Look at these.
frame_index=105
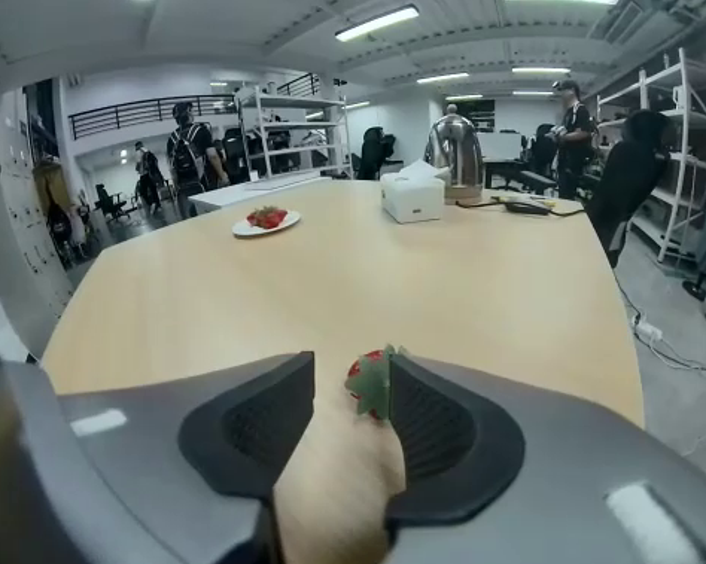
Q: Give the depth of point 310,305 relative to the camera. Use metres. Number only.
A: 0.227
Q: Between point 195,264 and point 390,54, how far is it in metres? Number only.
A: 4.901
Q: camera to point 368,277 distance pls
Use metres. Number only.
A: 0.260
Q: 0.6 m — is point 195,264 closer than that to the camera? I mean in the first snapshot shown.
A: Yes.
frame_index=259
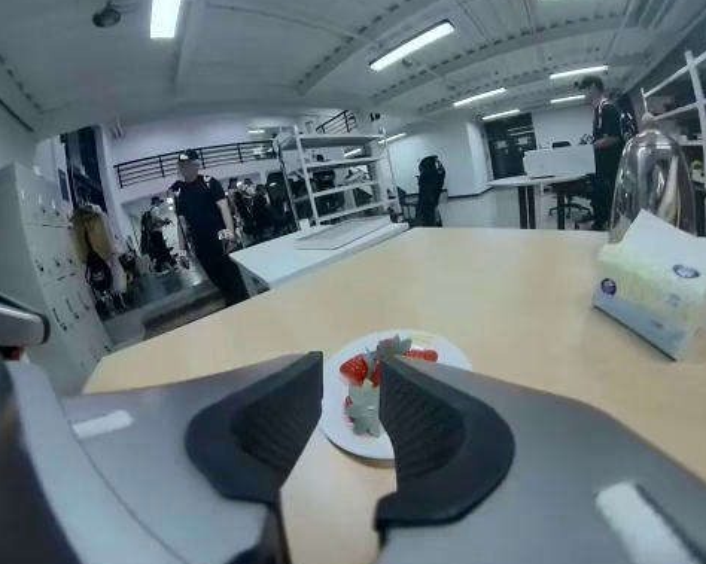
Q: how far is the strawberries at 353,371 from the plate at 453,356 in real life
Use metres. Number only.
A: 0.098
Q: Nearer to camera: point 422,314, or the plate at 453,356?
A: plate at 453,356
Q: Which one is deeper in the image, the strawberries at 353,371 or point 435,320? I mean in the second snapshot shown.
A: point 435,320
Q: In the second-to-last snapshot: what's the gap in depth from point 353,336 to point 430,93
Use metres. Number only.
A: 3.669
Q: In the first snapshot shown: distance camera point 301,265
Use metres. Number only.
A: 0.300
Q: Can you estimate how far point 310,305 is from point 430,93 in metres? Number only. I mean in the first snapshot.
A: 5.886
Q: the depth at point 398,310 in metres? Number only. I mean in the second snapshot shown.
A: 0.336
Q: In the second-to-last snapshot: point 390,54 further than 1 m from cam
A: Yes.
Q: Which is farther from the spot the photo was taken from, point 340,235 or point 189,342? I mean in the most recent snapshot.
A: point 340,235
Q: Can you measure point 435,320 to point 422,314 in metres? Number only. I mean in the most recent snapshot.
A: 0.023
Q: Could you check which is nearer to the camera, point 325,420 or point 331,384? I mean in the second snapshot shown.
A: point 325,420
